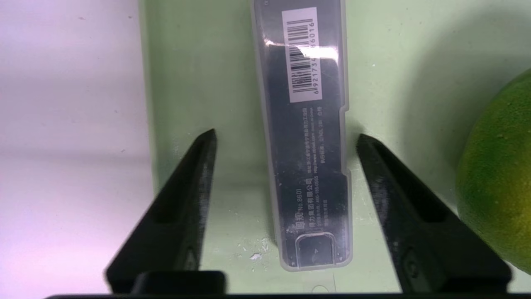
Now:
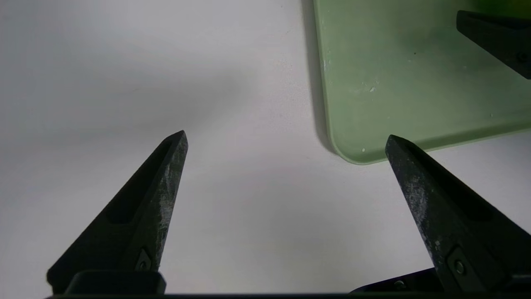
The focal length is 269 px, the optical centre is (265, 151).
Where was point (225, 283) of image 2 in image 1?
out of view
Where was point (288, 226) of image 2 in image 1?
out of view
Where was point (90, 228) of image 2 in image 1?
on the gripper
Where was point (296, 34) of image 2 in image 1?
[138, 158]
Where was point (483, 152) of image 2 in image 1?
out of view
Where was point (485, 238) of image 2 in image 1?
on the gripper
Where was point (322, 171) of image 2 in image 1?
out of view
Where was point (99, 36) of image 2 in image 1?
out of view
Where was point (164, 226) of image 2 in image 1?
on the gripper
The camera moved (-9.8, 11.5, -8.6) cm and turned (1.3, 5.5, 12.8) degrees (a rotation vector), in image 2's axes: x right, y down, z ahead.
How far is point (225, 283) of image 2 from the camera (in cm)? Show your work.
Match in image 1: out of view, so can't triangulate
Depth by eye: about 25.6 cm
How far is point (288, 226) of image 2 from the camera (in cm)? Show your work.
Match in image 1: out of view, so can't triangulate
Depth by eye: about 25.2 cm
